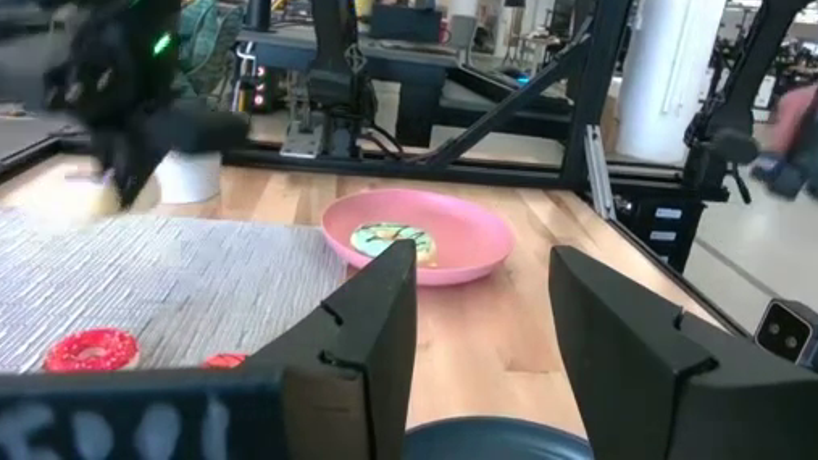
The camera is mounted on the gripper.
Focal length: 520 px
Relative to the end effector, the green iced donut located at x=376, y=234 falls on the left.
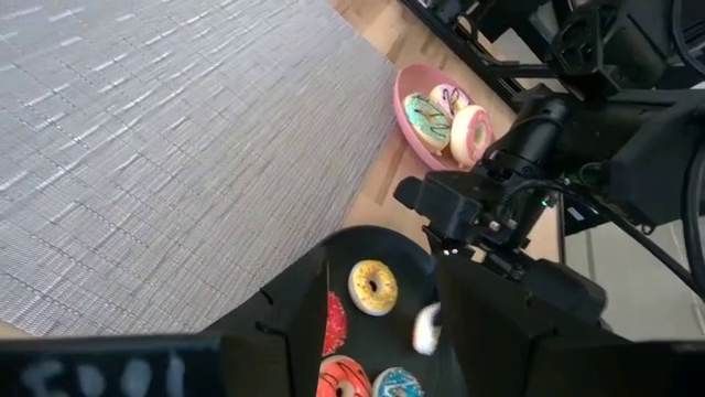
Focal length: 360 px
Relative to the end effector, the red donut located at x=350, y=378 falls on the left.
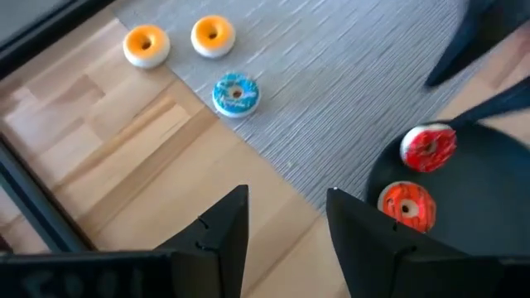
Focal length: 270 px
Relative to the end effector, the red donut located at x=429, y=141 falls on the right.
